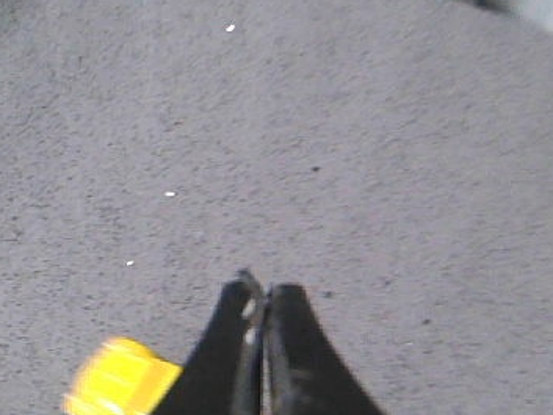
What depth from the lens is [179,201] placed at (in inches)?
19.29

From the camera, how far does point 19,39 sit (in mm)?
545

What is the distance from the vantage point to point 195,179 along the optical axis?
0.501m

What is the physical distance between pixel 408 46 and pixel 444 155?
0.106 meters

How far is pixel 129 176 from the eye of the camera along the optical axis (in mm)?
495

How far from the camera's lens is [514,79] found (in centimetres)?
58.8

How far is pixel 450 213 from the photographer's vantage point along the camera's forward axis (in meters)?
0.513

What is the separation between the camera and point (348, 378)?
8.7cm

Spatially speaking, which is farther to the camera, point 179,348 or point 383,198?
point 383,198

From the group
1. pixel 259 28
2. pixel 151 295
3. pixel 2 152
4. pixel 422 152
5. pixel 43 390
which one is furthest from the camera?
pixel 259 28

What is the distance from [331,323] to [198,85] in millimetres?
197

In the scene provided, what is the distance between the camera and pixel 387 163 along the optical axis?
52.8 centimetres

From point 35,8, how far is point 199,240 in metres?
0.233

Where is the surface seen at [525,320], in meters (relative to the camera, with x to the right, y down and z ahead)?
(0.150, 0.067, 0.477)

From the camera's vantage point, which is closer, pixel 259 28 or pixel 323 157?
pixel 323 157

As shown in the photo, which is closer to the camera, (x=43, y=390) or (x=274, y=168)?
(x=43, y=390)

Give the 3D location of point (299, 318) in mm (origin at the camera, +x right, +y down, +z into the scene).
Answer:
(3, 14, 101)

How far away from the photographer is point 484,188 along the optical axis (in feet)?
1.731

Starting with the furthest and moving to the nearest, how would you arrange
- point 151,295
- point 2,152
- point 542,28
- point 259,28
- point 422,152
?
1. point 542,28
2. point 259,28
3. point 422,152
4. point 2,152
5. point 151,295

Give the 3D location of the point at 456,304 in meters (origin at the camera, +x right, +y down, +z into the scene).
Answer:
(0.109, 0.058, 0.477)

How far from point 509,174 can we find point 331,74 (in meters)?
0.146

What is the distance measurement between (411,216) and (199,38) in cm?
20.8

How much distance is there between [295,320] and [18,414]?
0.349 metres
